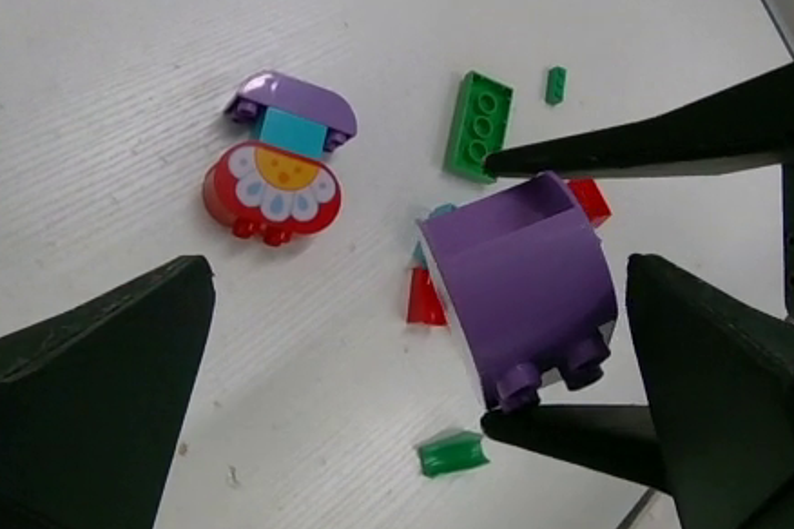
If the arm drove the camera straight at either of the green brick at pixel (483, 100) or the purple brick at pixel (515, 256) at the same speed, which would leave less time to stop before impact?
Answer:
the purple brick
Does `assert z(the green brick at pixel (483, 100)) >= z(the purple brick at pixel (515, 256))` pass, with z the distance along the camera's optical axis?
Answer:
yes
